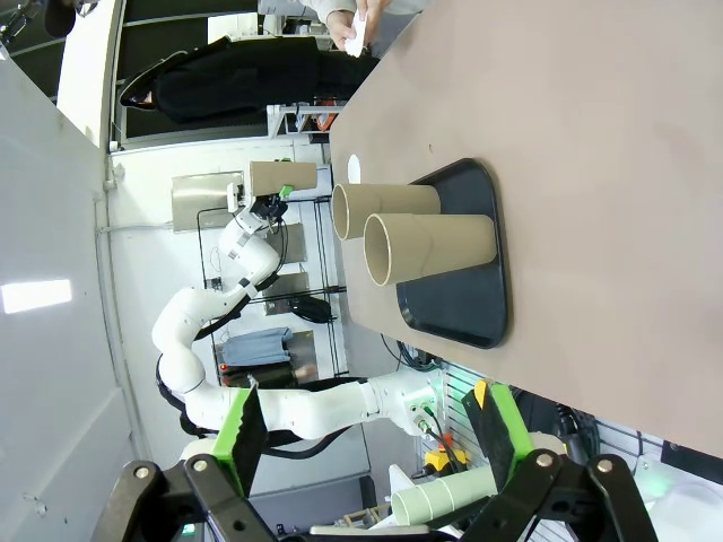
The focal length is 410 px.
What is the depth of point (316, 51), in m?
2.146
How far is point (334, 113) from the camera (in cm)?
326.9
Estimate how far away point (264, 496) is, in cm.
447.9
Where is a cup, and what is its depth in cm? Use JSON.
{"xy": [408, 247], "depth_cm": 45.1}
